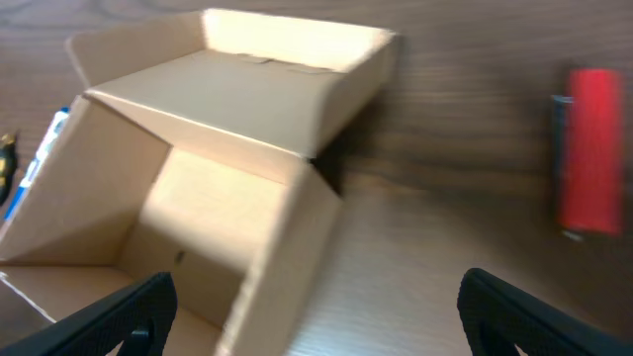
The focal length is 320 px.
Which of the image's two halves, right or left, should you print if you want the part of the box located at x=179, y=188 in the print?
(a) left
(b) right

(a)

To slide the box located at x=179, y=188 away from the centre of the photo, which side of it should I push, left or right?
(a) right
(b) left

(a)

